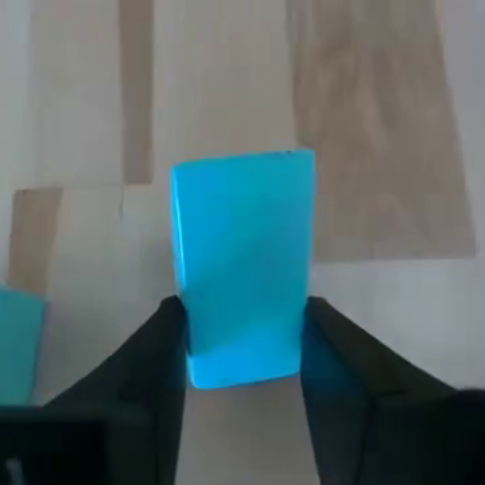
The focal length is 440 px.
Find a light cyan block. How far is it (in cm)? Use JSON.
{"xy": [243, 196], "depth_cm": 8.9}
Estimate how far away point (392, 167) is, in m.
0.123
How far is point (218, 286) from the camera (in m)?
0.095
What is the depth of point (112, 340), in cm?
12.0
